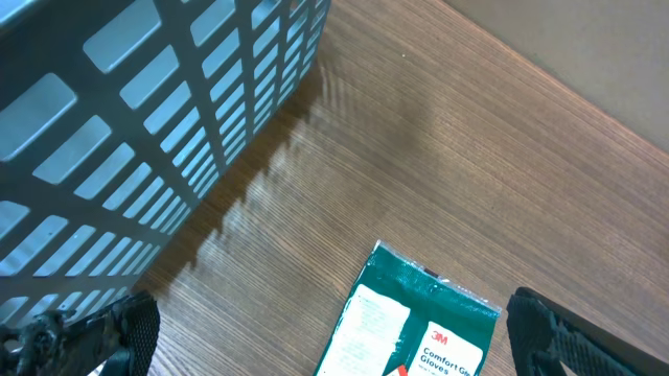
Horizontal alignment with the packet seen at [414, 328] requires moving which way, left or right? Easy: right.
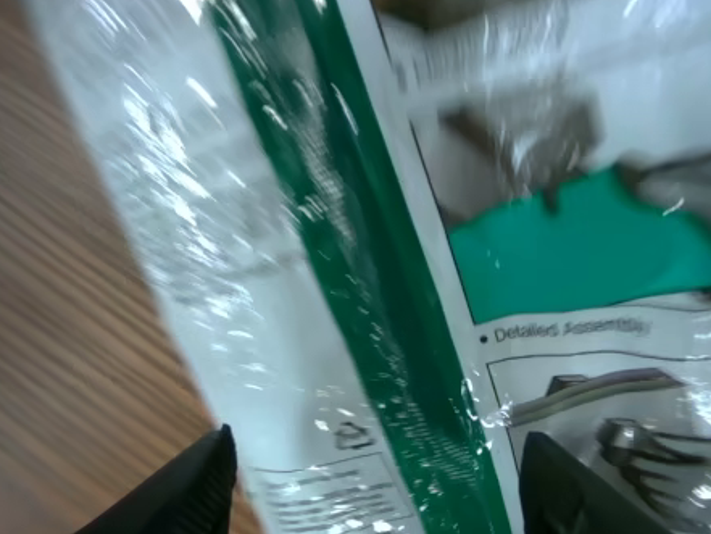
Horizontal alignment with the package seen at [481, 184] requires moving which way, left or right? Easy: right.
